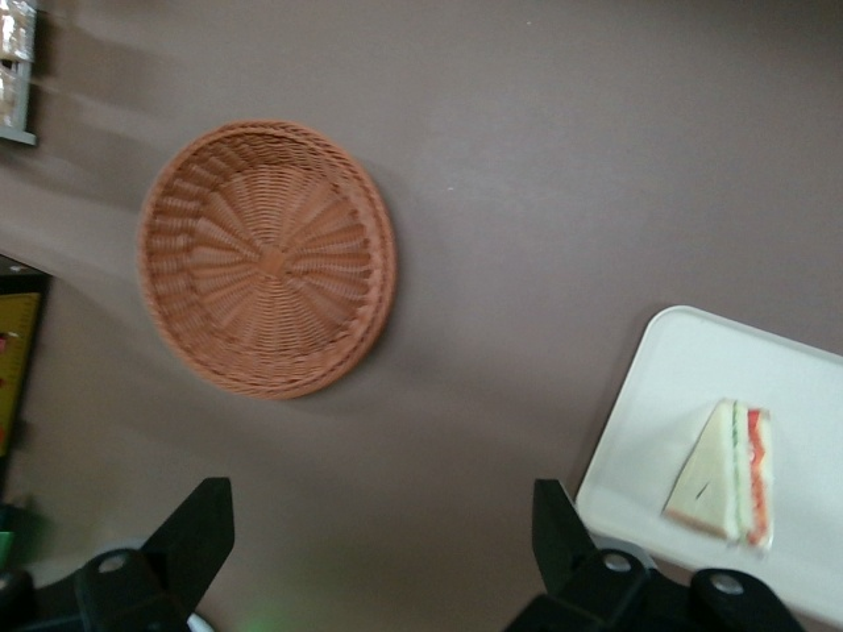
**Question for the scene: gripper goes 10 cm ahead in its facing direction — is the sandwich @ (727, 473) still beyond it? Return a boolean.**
True

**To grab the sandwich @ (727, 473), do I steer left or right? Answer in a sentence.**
Measured against the claw, the sandwich @ (727, 473) lies right.

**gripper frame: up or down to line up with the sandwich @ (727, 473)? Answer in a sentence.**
In gripper coordinates, pointing straight at the sandwich @ (727, 473) requires the gripper to move down.

